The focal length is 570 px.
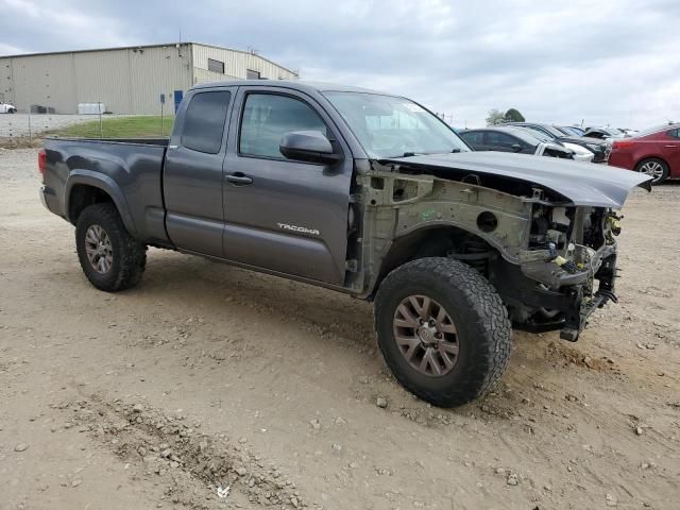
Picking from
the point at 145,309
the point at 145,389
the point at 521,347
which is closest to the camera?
the point at 145,389

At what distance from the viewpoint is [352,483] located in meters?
2.72

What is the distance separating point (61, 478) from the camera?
2715 millimetres

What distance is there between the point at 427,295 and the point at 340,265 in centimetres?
70

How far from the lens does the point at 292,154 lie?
142 inches

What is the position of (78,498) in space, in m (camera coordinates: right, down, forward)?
(-1.18, 1.10, 2.59)

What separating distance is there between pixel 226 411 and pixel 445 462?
4.18 ft

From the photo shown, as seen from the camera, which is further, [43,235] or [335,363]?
[43,235]

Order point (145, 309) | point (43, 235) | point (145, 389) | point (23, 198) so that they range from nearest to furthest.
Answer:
1. point (145, 389)
2. point (145, 309)
3. point (43, 235)
4. point (23, 198)

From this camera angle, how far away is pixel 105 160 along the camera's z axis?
5137 millimetres

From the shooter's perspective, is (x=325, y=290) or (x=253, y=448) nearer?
(x=253, y=448)

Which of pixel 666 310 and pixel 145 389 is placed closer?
pixel 145 389

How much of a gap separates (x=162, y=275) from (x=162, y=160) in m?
1.70

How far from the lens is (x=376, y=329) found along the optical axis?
362 centimetres

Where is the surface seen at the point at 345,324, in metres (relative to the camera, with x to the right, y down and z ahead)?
(0.05, 0.57, 4.68)

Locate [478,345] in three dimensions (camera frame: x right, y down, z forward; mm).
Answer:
(750, 492, 3098)

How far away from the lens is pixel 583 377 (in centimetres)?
382

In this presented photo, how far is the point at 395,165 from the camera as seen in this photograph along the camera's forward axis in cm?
354

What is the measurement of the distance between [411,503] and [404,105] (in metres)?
3.10

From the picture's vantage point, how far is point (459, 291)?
3154mm

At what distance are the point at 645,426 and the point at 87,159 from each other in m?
4.91

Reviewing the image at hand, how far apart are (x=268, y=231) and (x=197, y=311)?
1319 mm

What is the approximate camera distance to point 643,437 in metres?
3.14
